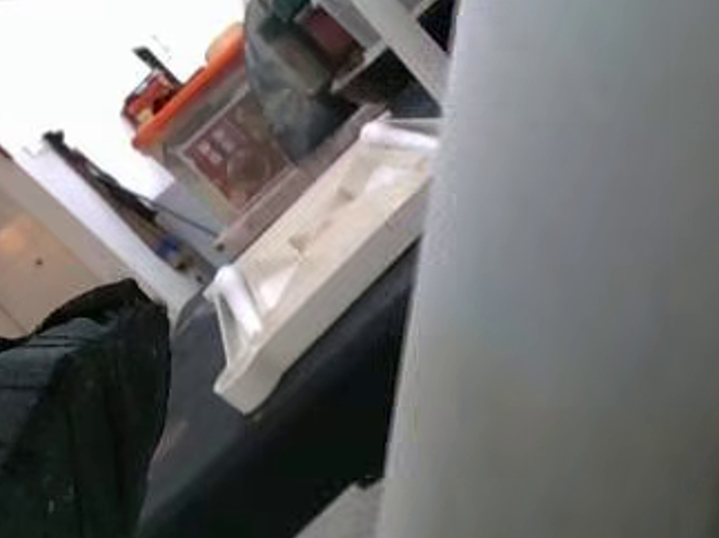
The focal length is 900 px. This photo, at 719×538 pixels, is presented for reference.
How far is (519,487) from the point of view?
0.252 feet

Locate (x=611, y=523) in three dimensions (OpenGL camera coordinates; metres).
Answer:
(0.021, -0.022, -0.077)

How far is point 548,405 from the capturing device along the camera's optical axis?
2.91 inches

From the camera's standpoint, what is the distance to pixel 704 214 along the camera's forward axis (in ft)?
0.218

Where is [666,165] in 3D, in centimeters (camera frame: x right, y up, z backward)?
(2.3, 0.8, -6.5)

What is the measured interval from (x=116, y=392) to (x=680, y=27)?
62 mm

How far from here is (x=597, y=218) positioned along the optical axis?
0.222 feet

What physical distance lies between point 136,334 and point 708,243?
0.060m

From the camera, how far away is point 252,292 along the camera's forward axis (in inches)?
36.14

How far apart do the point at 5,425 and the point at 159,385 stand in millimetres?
34

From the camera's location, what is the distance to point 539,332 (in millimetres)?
72

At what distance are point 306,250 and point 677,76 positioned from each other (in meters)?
0.835

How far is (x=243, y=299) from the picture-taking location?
2.964ft

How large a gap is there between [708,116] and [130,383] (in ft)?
0.206

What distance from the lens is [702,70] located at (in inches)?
2.44

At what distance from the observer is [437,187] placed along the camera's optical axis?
0.258ft

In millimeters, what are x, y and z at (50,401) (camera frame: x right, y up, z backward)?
(-26, -11, -76)
